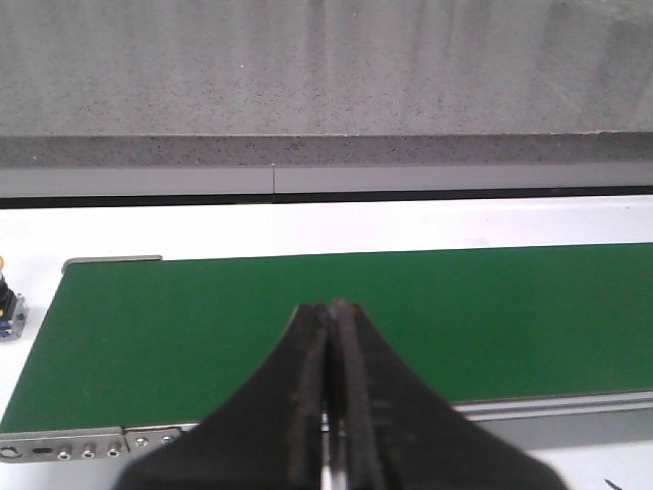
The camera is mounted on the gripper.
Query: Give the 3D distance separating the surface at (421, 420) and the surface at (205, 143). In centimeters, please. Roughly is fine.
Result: 50 centimeters.
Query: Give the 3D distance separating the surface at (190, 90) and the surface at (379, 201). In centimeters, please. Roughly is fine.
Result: 27 centimeters.
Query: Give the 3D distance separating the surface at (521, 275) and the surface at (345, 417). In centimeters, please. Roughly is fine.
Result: 38 centimeters.
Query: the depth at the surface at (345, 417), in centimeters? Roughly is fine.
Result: 8 centimeters.
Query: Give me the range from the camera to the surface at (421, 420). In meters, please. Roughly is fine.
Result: 0.07 meters.
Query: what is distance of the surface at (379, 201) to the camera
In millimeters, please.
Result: 619 millimeters.
